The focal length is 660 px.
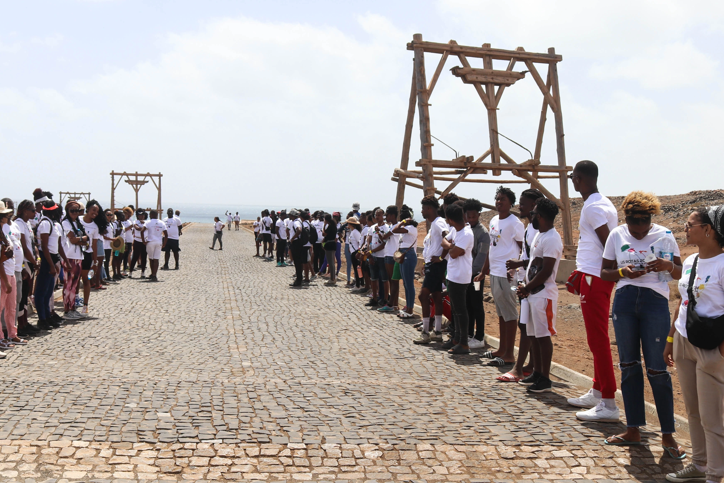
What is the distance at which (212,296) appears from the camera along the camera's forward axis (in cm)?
1445

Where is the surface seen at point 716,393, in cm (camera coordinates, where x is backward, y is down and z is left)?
(-442, 99, -227)

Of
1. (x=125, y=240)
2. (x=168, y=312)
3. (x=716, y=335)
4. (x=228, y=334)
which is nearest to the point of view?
(x=716, y=335)

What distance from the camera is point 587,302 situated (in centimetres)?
608

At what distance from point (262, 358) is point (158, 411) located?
2551 mm

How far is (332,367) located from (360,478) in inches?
131

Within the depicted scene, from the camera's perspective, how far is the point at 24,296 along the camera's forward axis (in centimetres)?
938

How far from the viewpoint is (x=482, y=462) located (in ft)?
16.4

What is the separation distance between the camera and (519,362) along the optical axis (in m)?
7.44

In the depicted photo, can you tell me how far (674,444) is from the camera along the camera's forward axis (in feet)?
17.1

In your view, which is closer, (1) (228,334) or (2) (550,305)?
(2) (550,305)

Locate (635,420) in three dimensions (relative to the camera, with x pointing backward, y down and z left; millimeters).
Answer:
(-5406, 1432, -2167)

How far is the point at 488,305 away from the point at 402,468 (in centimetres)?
1107

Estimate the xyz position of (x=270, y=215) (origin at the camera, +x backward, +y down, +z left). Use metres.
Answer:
(-26.09, -1.04, 3.63)

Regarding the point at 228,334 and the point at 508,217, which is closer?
the point at 508,217

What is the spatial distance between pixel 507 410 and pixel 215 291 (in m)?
10.1

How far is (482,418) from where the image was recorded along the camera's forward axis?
6040mm

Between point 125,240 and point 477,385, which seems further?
point 125,240

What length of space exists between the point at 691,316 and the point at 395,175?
452 inches

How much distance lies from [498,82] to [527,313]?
10.4 meters

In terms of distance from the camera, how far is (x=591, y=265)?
6091 millimetres

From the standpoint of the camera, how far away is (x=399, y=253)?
11946mm

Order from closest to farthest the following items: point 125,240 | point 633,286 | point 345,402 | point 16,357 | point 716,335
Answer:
point 716,335, point 633,286, point 345,402, point 16,357, point 125,240
